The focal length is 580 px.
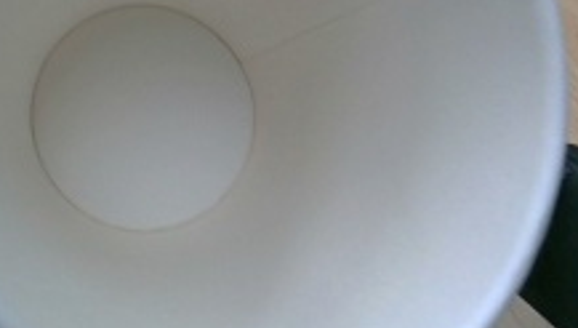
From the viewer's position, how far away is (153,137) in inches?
5.46

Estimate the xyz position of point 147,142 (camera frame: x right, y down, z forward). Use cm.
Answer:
(-3.5, -0.5, 13.8)

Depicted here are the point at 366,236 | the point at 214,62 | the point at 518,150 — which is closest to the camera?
the point at 518,150

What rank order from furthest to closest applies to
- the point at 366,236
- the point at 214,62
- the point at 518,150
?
the point at 214,62 → the point at 366,236 → the point at 518,150

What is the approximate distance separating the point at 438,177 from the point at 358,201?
0.017 m

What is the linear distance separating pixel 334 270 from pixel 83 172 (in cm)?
6.7

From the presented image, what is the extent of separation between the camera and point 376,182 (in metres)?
0.111

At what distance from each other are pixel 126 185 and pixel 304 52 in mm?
53

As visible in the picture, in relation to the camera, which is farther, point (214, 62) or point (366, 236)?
point (214, 62)

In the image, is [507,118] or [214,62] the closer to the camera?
[507,118]

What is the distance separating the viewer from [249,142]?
0.139 metres

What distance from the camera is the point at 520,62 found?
0.094 m

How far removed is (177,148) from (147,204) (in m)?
0.015

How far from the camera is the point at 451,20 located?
10.2cm

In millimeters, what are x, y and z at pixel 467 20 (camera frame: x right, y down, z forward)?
(29, -24, 100)

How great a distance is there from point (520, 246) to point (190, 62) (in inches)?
3.05

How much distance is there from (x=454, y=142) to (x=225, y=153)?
0.058m

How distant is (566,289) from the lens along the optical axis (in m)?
0.088

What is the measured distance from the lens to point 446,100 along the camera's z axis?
0.103 m

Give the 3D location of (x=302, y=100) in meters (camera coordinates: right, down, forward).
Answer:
(0.003, -0.014, 0.131)

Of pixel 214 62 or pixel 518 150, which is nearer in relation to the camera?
pixel 518 150

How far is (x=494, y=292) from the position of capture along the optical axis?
0.084 m

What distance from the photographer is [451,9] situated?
101mm
